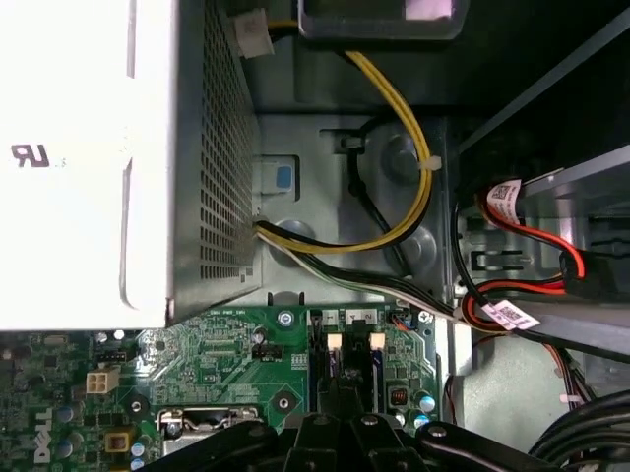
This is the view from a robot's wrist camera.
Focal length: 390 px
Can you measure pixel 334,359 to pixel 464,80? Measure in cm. 14.7 centimetres
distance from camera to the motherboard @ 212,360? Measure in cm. 20.1 centimetres
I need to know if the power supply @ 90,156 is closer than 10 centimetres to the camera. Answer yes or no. yes
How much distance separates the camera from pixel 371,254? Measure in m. 0.219 metres
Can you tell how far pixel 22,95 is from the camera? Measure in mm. 66 millimetres
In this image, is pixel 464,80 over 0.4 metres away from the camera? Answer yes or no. no
